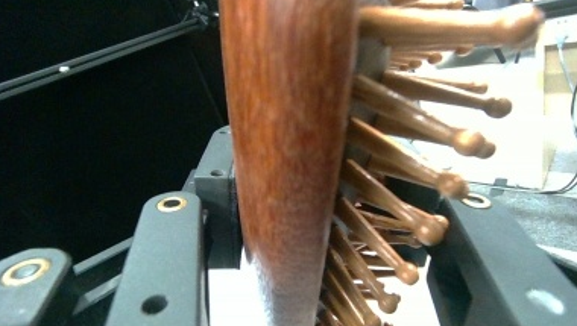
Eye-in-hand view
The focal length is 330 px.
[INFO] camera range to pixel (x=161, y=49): 1.161 meters
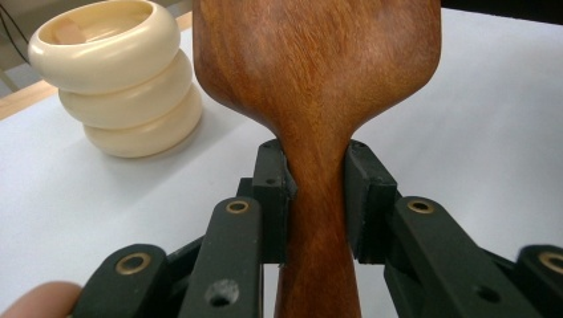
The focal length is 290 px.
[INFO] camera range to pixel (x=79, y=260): 0.190 meters
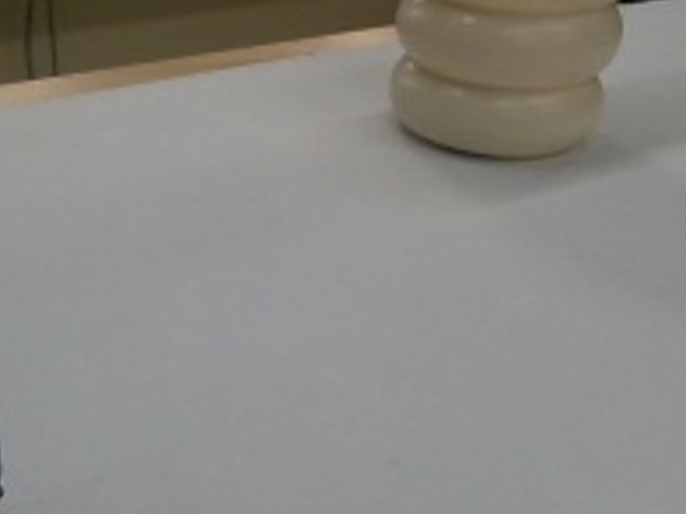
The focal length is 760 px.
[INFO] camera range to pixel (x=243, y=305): 0.253 meters
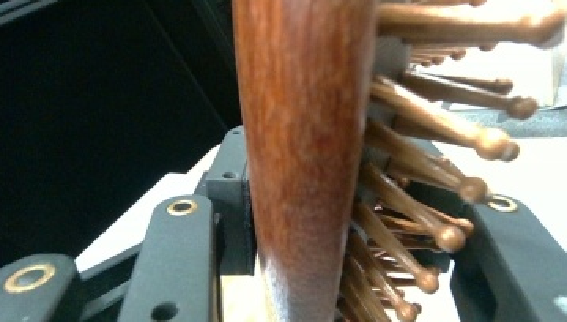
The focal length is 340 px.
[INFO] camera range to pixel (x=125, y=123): 1.129 meters
